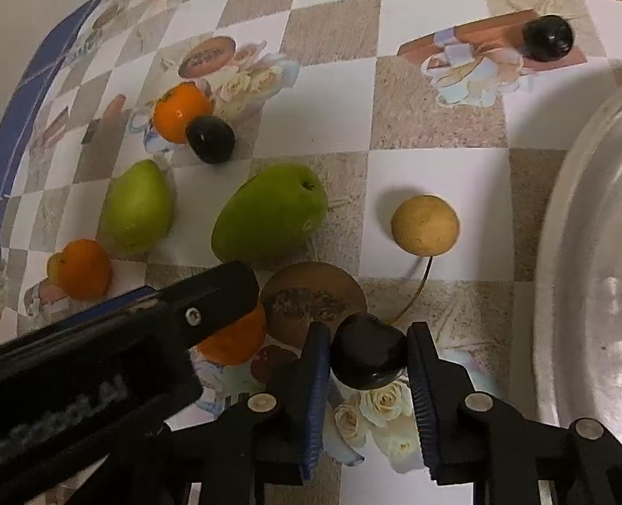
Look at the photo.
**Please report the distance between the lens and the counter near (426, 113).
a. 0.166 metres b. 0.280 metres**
a

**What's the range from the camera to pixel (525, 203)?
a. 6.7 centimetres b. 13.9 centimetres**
b

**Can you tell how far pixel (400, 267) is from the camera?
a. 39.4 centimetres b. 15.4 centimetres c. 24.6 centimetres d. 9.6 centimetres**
b

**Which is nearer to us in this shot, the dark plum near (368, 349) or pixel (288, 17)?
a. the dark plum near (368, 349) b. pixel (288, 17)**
a

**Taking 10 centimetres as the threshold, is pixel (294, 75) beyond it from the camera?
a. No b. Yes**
b

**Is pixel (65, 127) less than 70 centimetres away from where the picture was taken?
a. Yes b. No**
a

